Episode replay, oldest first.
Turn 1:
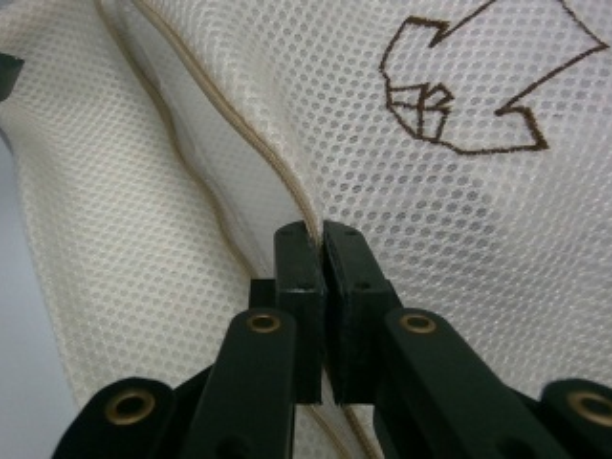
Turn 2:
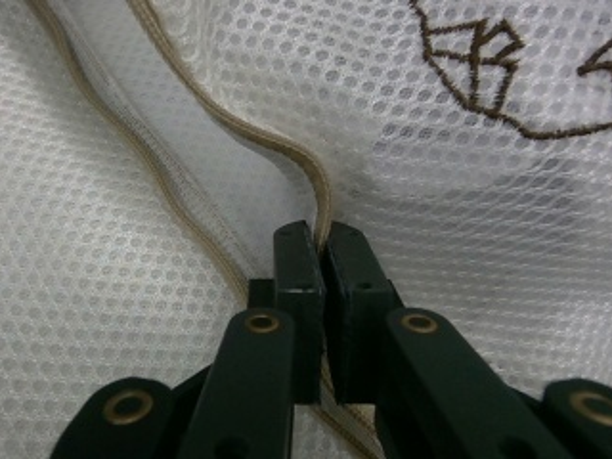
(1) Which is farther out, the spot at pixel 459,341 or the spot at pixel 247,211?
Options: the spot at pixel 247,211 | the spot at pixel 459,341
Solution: the spot at pixel 247,211
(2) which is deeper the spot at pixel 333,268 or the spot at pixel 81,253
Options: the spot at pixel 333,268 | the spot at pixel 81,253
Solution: the spot at pixel 81,253
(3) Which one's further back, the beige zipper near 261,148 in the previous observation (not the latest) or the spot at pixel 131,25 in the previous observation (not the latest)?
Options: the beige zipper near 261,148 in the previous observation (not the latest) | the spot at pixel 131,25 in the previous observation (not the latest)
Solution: the spot at pixel 131,25 in the previous observation (not the latest)
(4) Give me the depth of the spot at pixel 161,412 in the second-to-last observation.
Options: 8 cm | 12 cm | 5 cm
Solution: 5 cm
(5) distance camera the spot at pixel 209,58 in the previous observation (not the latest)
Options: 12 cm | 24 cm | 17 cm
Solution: 12 cm
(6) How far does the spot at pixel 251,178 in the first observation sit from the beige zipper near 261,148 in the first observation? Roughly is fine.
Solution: 3 cm
